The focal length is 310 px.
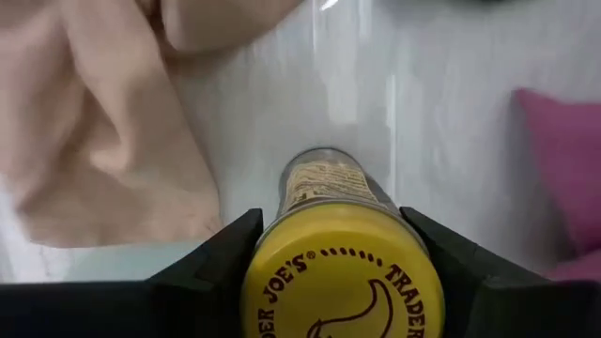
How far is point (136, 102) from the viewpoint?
13.6cm

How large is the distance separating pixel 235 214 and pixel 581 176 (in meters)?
0.178

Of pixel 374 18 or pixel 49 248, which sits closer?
pixel 374 18

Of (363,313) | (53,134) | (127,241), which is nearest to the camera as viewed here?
(363,313)

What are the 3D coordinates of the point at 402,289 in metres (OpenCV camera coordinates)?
(0.021, 0.025, 0.065)

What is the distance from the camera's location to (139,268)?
19.1 cm

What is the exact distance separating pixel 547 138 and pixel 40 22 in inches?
9.86

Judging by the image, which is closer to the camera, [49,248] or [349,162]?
[349,162]

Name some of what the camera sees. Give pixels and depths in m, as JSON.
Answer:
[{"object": "yellow lid", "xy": [343, 281], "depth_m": 0.065}]

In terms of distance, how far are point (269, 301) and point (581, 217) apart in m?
0.162

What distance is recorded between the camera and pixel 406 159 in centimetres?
17.7

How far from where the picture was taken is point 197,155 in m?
0.164

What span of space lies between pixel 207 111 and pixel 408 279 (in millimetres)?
142

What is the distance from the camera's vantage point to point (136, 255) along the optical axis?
18.8 cm

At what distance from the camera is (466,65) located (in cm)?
16.5

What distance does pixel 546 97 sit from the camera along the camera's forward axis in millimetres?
165

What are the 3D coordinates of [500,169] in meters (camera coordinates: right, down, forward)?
(0.117, -0.001, 0.178)

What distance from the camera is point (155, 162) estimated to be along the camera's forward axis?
154mm
